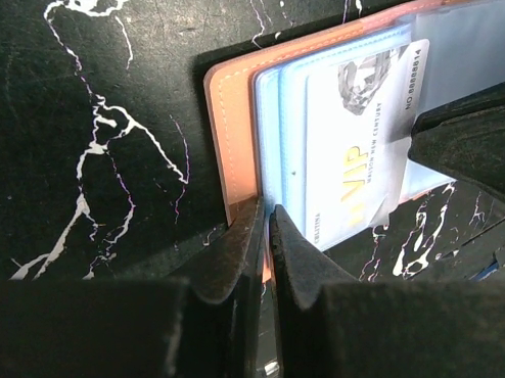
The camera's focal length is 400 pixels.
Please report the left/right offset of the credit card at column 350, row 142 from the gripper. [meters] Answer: right: 0.031
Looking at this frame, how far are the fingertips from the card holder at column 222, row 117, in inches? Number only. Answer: 1.7
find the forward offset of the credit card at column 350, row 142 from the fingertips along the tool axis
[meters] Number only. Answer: 0.021
